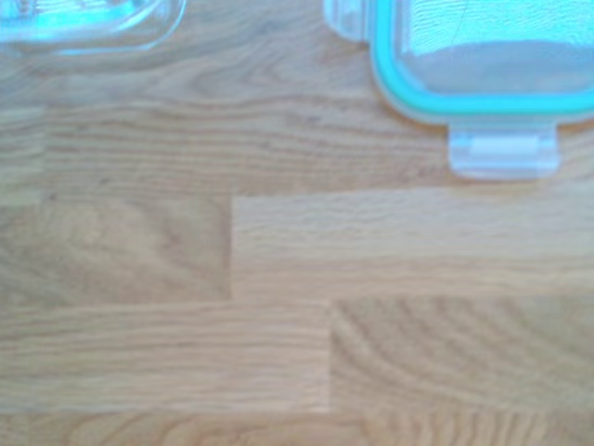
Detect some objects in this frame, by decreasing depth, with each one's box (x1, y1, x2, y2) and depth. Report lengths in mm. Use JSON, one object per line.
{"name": "clear glass container", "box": [0, 0, 186, 55], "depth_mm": 300}
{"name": "clear plastic container lid", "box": [325, 0, 594, 179], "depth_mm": 273}

